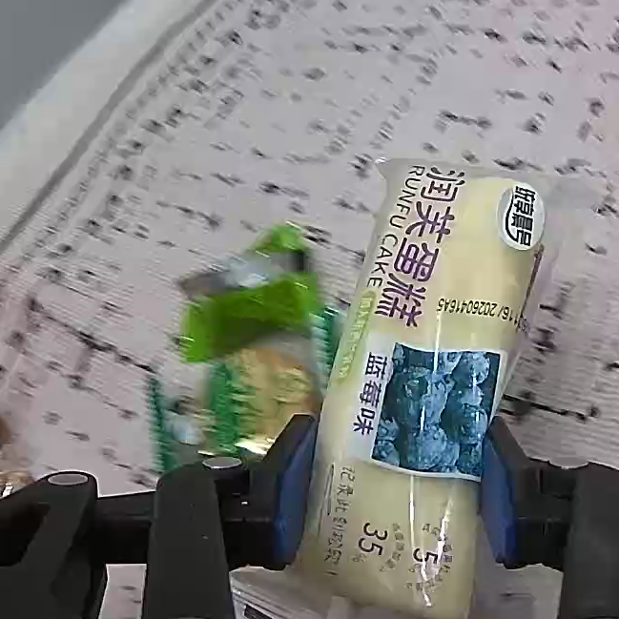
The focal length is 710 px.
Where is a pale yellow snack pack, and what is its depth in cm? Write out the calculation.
Position in the image: (438, 313)
Endpoints: (333, 364), (498, 403)
Apparent span = sqrt((498 - 333)**2 + (403 - 364)**2) = 170 px
Real span ~ 3.4 cm
Distance = focal length * real span / apparent span = 710 * 3.4 / 170 = 14.2 cm
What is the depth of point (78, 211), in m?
0.363
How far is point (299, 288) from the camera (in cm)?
26.4
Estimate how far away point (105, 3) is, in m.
1.408
